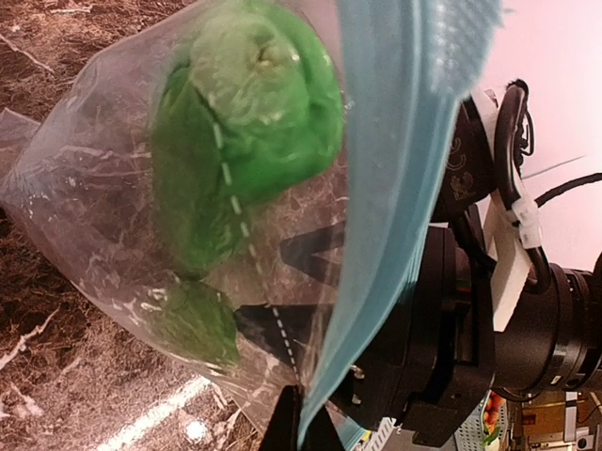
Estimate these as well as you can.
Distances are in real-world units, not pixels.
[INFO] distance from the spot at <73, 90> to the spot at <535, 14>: 708 millimetres
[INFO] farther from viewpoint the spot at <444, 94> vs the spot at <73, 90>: the spot at <73, 90>
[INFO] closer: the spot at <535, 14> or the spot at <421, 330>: the spot at <421, 330>
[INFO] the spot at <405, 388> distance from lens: 90 millimetres
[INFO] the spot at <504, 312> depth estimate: 95 millimetres
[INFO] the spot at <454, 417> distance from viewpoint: 85 millimetres
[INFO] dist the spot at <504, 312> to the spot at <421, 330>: 36 millimetres
